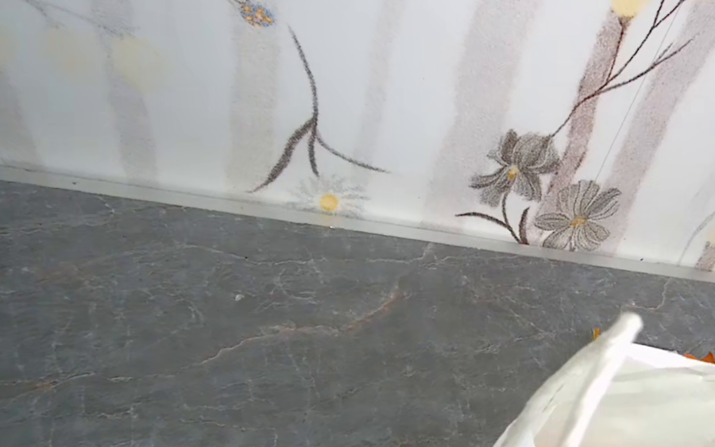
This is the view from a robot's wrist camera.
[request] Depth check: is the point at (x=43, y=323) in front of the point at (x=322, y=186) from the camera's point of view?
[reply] Yes.
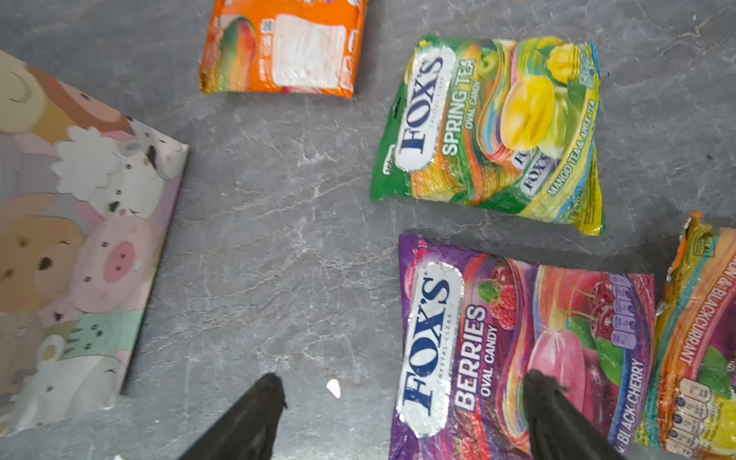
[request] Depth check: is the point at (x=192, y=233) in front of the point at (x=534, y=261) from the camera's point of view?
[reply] No.
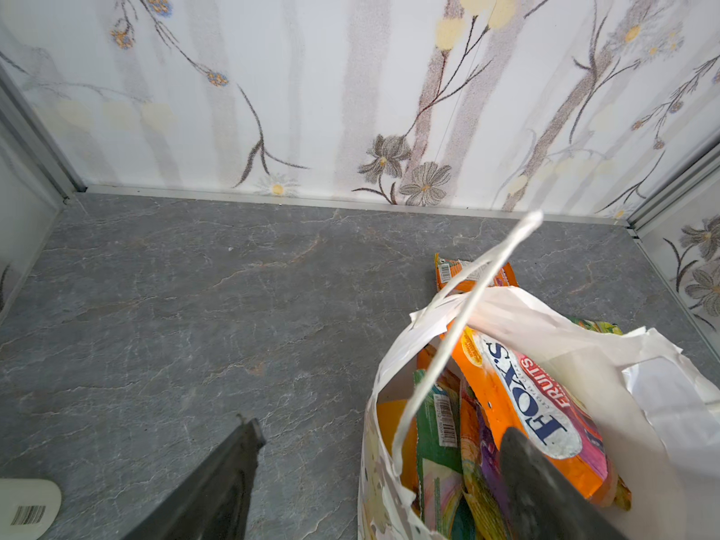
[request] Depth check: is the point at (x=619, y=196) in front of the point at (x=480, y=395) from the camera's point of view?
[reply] No.
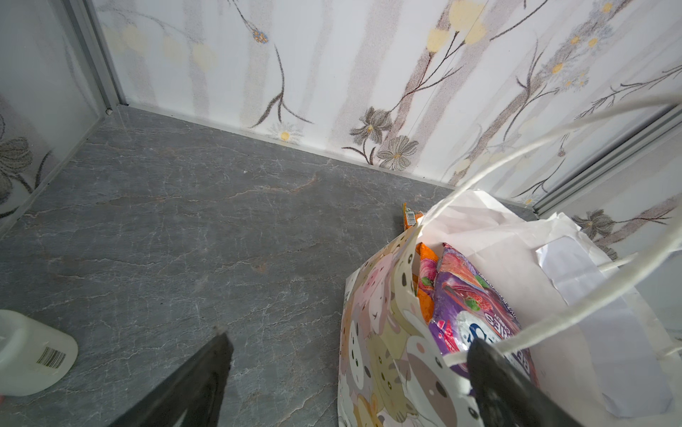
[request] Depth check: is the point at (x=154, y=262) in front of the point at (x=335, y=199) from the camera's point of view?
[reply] Yes.
